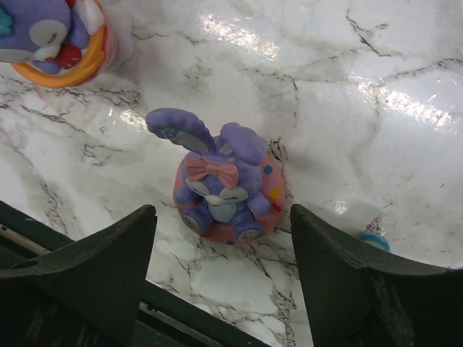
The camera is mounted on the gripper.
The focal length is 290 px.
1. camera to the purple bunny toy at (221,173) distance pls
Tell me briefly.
Close to 113 mm.
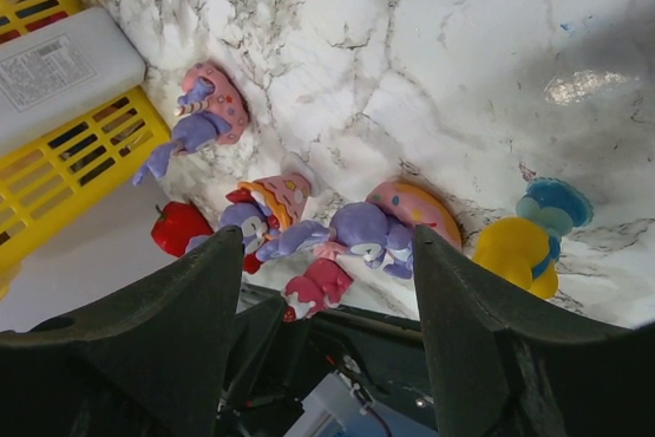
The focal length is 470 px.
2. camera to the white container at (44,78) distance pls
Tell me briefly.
Close to 403 mm.
